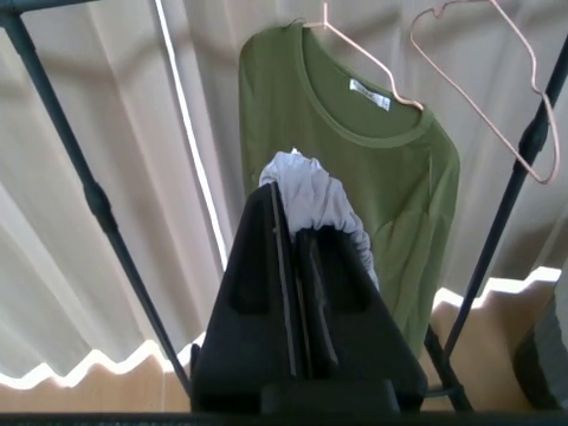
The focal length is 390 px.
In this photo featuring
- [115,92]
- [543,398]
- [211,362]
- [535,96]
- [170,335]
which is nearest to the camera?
[211,362]

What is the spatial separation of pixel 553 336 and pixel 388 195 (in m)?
0.718

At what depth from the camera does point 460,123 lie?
86.5cm

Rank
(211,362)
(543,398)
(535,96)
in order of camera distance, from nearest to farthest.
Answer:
(211,362) < (535,96) < (543,398)

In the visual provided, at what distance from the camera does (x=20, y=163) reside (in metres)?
0.714

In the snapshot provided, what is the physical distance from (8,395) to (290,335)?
156.7cm

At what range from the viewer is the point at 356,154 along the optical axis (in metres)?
0.536

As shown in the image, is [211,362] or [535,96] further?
[535,96]

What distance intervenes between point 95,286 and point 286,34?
2.671 feet

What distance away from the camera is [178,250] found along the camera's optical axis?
3.311 feet

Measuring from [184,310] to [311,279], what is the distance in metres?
1.161

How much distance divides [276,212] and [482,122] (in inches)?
35.15

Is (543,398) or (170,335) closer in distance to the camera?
(543,398)

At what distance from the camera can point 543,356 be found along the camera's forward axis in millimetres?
986

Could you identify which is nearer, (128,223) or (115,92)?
(115,92)

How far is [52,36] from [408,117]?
0.547 metres

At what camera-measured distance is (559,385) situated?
92.9cm

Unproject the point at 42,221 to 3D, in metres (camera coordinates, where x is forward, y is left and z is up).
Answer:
(0.803, 0.528, -0.019)

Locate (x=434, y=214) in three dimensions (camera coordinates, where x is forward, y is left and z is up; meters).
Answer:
(0.466, -0.173, -0.002)

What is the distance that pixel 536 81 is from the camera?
83.1 cm

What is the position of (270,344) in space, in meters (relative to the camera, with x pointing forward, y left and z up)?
(0.075, 0.003, -0.025)

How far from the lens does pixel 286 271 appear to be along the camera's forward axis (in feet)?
0.313

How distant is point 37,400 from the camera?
119.6 cm
